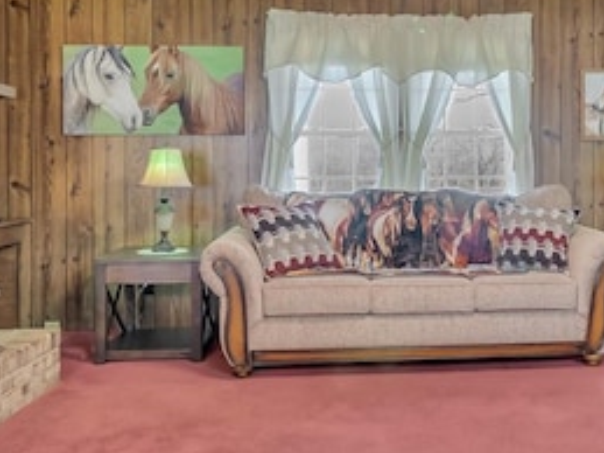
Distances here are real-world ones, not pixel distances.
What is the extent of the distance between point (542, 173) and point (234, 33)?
7.51ft

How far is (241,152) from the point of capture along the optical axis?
4987 millimetres

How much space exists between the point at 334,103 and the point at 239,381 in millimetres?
2029

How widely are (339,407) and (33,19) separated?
331 cm

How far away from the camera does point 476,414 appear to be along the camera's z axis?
125 inches

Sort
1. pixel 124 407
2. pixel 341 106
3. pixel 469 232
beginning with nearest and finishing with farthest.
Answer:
1. pixel 124 407
2. pixel 469 232
3. pixel 341 106

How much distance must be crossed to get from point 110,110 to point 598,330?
3322mm

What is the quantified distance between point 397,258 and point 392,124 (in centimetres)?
104

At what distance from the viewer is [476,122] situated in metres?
4.92

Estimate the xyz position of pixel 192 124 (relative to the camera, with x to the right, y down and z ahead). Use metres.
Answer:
(-0.70, -0.68, 4.97)

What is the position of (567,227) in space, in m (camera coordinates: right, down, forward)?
(1.55, 0.01, 4.11)

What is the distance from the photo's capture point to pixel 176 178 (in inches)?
180

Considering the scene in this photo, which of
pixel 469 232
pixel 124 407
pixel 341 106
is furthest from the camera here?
pixel 341 106

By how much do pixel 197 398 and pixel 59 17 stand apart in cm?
279

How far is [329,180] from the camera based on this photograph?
16.5 feet

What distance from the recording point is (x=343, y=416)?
3.23 meters

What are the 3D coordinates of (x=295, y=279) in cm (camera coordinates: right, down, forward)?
(-2, 27, 396)

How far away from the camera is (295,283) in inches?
154

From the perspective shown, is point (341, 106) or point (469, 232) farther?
point (341, 106)

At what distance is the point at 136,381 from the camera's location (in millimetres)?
3908

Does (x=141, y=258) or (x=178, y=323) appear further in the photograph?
(x=178, y=323)

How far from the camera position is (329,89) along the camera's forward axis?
4.97 metres
